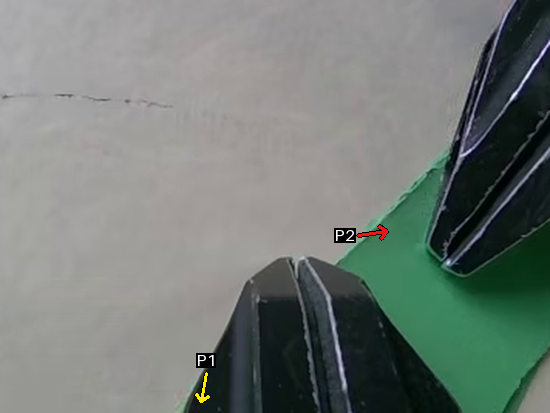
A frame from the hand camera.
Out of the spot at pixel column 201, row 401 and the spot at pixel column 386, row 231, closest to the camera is the spot at pixel column 201, row 401.
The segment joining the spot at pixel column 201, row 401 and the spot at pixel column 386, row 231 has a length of 0.05 m.
